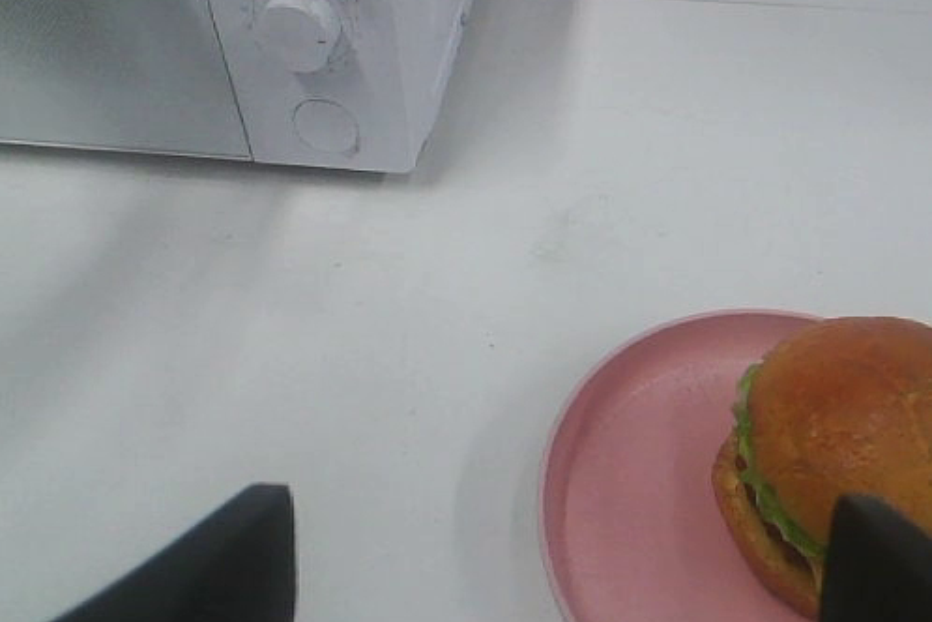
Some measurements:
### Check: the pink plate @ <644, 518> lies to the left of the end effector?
nope

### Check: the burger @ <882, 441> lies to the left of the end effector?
nope

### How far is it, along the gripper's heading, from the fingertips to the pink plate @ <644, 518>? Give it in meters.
~0.227 m

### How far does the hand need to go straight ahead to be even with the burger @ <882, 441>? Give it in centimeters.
~16.2 cm

